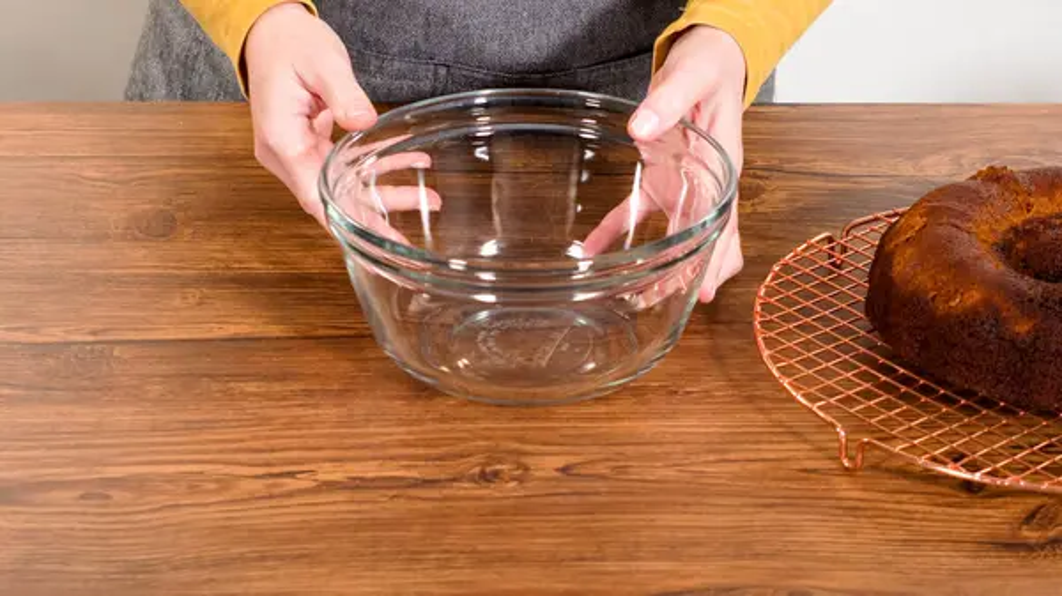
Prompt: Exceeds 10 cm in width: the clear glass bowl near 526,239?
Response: yep

